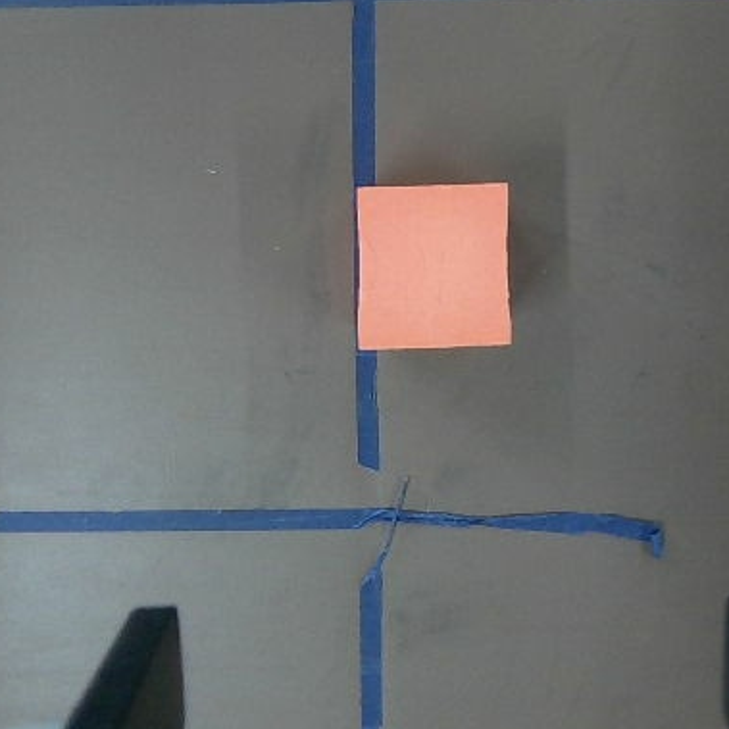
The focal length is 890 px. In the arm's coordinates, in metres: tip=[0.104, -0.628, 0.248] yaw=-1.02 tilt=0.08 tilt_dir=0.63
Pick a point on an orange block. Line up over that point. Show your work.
Orange block: pixel (435, 241)
Spot straight below the gripper: (416, 411)
Offset right in the image ≈ 0.007 m
Offset up in the image ≈ 0.075 m
Image right, in the arm's axes = (cos(yaw), sin(yaw)) = (cos(-1.02), sin(-1.02)) = (0.523, -0.852)
Image up, in the arm's axes = (-sin(yaw), cos(yaw)) = (0.852, 0.523)
Move = offset right · image right + offset up · image up = 0.007 · (0.523, -0.852) + 0.075 · (0.852, 0.523) = (0.068, 0.033) m
Target = tip + move = (0.104, -0.628) + (0.068, 0.033) = (0.172, -0.595) m
Length of the move = √(0.068² + 0.033²) = 0.076 m
Lined up to begin with (within 0.02 m)? 0.076 ≥ 0.02, so no
